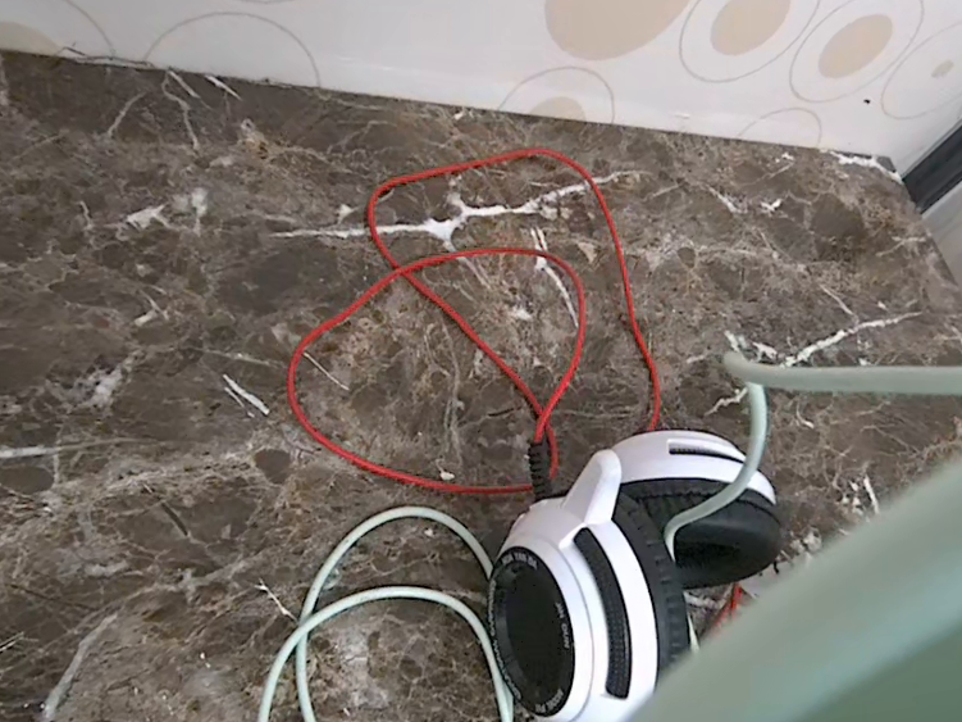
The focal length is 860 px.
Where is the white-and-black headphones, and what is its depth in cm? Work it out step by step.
Pixel: (586, 582)
Edge pixels: (511, 687), (732, 445)
Span in pixels = √((732 - 511)² + (687 - 445)²) = 328 px
Physical span ≈ 14.2 cm
Depth = focal length · physical span / span in pixels = 860 · 14.2 / 328 = 37.2 cm
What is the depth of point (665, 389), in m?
0.537
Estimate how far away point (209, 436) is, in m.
0.390
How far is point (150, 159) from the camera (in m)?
0.440
